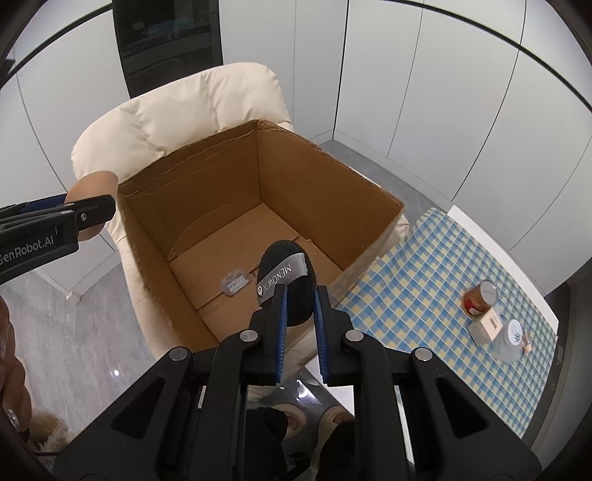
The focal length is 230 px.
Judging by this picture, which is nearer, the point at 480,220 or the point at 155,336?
the point at 155,336

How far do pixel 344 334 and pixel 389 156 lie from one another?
53.98 inches

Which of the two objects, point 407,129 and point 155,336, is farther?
point 407,129

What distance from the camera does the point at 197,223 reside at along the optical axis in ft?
1.427

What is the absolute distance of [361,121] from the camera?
1231 mm

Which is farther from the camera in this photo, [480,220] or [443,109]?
[480,220]

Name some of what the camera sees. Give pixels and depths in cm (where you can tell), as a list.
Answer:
- tan sponge [93, 185]
- clear lidded cup [513, 340]
- small beige carton [488, 326]
- red can [481, 296]: 29.9 cm
- cream padded armchair [207, 100]: 41.8 cm
- small clear packet [234, 284]

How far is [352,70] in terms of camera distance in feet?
3.386

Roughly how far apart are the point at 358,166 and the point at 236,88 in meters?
1.025

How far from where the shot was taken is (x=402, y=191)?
1196 mm

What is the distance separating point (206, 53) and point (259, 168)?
594 millimetres

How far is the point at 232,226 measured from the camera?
488 millimetres

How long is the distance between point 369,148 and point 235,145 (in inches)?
45.33

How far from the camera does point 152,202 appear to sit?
1.063 feet

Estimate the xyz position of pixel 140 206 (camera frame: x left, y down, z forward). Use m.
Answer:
(0.255, -0.045, 0.306)

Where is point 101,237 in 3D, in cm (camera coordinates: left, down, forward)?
(85.0, 1.3, 72.0)

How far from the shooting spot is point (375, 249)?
0.242 m

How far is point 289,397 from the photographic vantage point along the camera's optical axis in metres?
0.615
